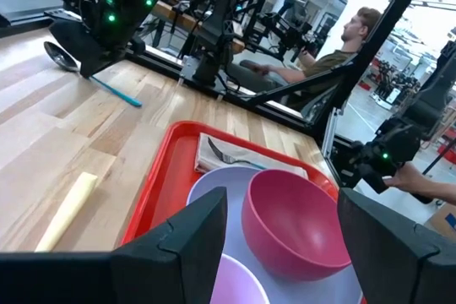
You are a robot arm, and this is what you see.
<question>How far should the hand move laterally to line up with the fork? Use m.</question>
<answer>left by 0.078</answer>
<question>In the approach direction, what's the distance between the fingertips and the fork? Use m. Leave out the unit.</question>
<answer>0.365</answer>
